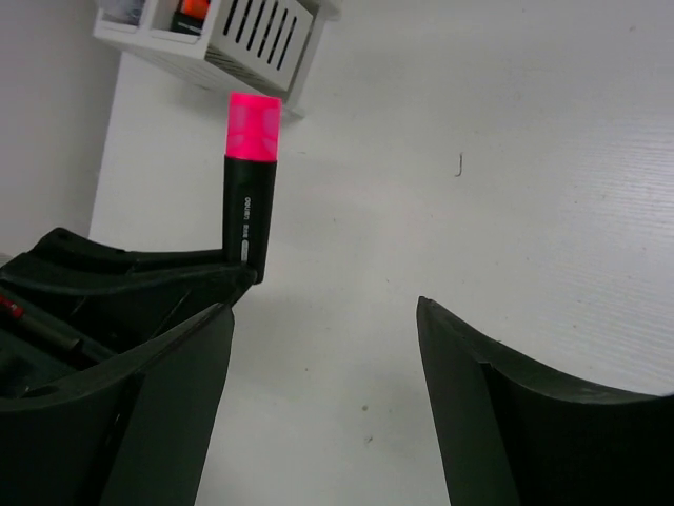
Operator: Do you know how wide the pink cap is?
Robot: 1.0 inches
